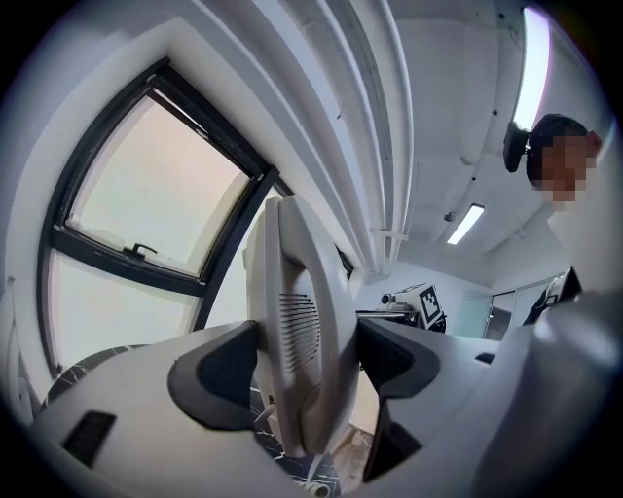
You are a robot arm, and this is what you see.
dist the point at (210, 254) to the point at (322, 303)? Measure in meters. I get 0.902 m.
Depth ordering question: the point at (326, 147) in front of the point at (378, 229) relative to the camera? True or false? true
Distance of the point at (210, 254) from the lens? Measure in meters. That's 0.764 m.
